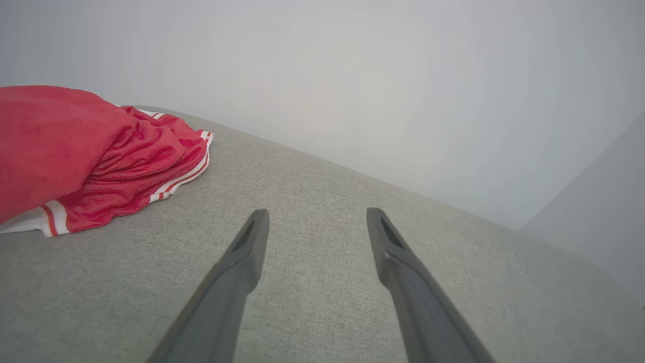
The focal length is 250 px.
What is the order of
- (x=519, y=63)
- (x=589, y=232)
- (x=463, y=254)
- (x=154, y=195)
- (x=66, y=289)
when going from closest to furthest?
1. (x=66, y=289)
2. (x=154, y=195)
3. (x=463, y=254)
4. (x=519, y=63)
5. (x=589, y=232)

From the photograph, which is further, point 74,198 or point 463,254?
point 463,254

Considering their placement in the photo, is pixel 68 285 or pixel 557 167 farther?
pixel 557 167

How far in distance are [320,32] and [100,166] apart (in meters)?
0.413

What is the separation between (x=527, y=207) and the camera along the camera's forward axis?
664 mm

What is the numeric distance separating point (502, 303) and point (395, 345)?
0.166 meters

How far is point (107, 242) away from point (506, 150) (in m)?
0.734

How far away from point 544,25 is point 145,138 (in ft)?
2.144

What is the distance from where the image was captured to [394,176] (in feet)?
2.056

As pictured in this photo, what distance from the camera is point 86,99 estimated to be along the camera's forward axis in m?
0.231

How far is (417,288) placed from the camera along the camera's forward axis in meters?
0.065

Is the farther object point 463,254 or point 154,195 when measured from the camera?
point 463,254

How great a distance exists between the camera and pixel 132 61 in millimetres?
509

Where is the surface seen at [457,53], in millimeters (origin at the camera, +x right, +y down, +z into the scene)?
(259, -231, 459)

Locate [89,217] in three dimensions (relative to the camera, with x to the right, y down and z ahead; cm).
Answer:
(-19.4, 3.5, 20.0)

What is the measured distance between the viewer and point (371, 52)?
1.549 feet

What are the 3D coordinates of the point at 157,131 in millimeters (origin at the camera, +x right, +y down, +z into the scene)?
(-169, -45, 253)

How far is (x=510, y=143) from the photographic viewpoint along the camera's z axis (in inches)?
22.24

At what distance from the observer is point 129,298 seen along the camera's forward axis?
17.5cm

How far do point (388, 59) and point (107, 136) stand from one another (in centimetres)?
45.8

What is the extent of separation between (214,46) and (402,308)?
1.858ft

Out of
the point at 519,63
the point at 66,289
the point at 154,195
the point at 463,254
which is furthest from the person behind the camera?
the point at 519,63

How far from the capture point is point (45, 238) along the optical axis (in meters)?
0.189
